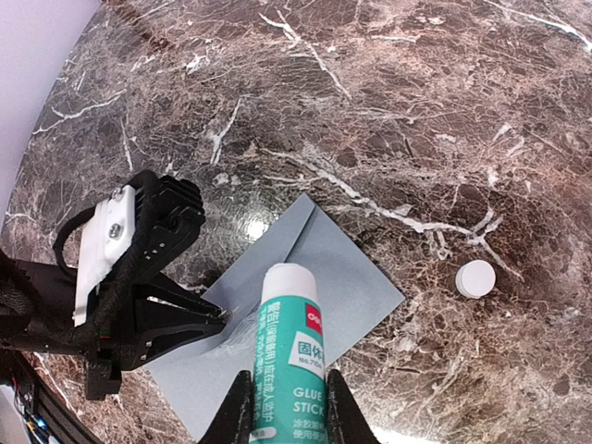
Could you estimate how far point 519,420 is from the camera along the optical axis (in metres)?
0.156

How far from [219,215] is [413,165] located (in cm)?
16.4

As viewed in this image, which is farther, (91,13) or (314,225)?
(91,13)

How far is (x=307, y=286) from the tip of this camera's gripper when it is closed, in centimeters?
3.5

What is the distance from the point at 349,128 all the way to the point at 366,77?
0.053 meters

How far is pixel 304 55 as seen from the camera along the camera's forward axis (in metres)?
0.275

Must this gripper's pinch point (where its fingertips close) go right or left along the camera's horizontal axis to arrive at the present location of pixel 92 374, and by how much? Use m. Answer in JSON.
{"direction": "left", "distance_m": 0.102}

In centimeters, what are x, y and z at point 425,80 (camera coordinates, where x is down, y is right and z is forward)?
(-12.0, 11.6, 23.2)

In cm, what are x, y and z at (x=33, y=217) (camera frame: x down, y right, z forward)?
(-0.7, -39.9, 38.8)

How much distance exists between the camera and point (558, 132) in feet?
0.608

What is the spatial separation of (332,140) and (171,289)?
0.544 ft

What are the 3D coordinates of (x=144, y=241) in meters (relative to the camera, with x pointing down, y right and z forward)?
(0.008, -0.057, 0.118)

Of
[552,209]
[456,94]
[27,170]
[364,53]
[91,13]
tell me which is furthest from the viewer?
[91,13]

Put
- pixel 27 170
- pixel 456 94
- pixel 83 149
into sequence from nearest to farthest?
pixel 456 94 → pixel 83 149 → pixel 27 170

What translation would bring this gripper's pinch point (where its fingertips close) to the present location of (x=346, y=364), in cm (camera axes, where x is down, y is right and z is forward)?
(5.0, 4.2, 11.6)

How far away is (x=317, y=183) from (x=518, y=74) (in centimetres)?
20.7

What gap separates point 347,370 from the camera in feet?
0.684

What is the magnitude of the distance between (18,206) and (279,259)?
50.6 centimetres

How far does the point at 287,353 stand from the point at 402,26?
298mm

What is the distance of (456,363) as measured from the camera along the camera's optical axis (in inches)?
7.25

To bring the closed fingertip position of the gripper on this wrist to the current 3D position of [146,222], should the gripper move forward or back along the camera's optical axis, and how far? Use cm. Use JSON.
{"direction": "forward", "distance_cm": 2.4}

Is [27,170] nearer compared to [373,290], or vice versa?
[373,290]

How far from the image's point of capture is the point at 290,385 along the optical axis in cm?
7.9

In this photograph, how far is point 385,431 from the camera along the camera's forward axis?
0.189m

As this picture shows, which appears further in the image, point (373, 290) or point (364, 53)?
point (364, 53)

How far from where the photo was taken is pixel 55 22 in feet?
1.451

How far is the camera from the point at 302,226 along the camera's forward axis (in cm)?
24.2
